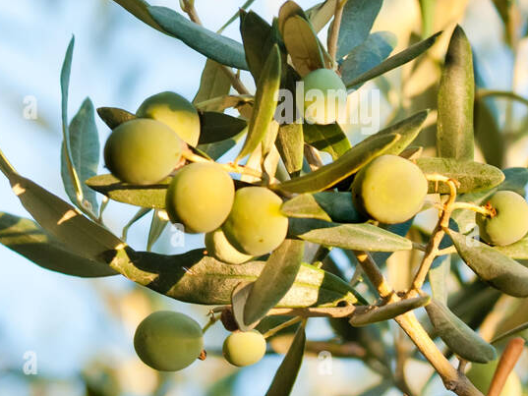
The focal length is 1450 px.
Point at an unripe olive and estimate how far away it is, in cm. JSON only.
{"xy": [390, 190], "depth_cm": 32.0}
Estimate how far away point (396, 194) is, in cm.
32.0
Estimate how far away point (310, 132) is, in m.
0.35
